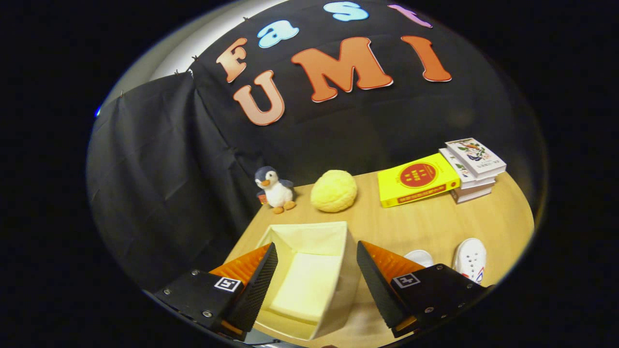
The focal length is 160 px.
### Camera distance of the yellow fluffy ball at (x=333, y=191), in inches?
~19.3 in

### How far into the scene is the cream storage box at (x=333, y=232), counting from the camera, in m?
~0.286 m

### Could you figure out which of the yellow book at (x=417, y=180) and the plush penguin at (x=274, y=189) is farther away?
The plush penguin

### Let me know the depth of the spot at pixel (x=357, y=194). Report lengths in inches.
~22.8 in

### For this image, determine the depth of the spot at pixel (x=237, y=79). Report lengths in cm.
~65.9 cm

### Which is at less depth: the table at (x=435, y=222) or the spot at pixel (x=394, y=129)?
The table at (x=435, y=222)

